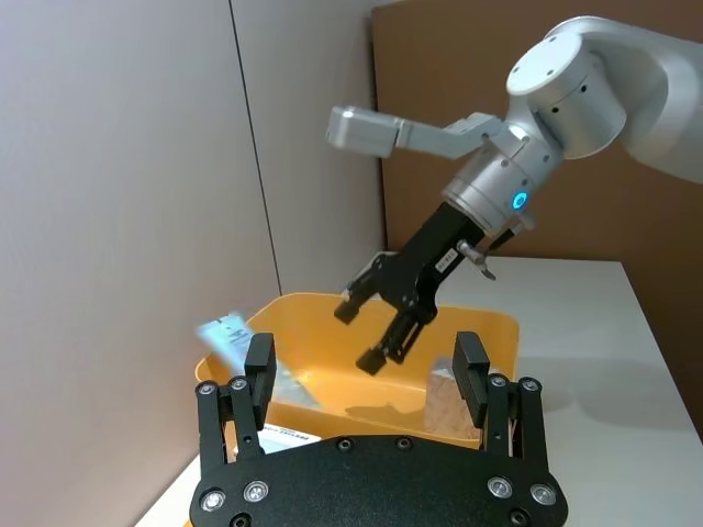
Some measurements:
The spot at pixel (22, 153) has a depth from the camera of 0.304 m.
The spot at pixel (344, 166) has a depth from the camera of 0.824 m.
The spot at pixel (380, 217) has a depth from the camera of 1.034 m.
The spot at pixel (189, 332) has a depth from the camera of 0.469 m.
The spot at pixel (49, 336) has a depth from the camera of 0.329 m.
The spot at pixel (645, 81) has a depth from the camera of 0.304 m.
